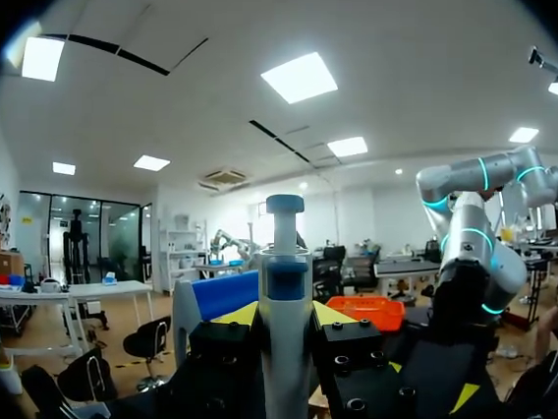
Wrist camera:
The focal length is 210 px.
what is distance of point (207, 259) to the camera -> It's about 4.95 m away.
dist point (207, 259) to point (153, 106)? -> Looks like 3.93 m.
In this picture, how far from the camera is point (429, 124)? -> 2.33 m or so.
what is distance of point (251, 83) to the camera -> It's about 1.85 m away.
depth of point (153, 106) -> 1.90 m or so.
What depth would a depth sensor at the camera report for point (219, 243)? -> I'd estimate 3.11 m.
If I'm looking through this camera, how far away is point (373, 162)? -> Its depth is about 3.77 m.
